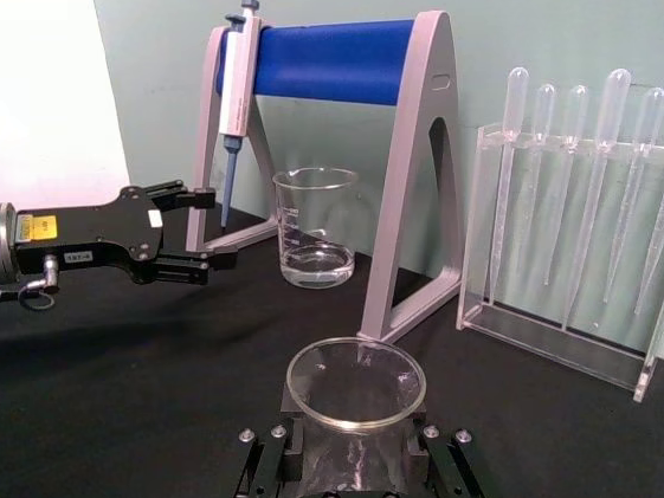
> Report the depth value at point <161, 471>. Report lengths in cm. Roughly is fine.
Roughly 30 centimeters.
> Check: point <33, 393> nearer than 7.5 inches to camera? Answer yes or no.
No.
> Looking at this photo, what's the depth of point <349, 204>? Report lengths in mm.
Roughly 504 millimeters.
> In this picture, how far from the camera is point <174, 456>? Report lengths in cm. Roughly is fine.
Roughly 31 centimeters.
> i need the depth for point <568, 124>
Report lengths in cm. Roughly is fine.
Roughly 35 centimeters.
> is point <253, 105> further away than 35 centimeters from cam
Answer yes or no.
Yes.
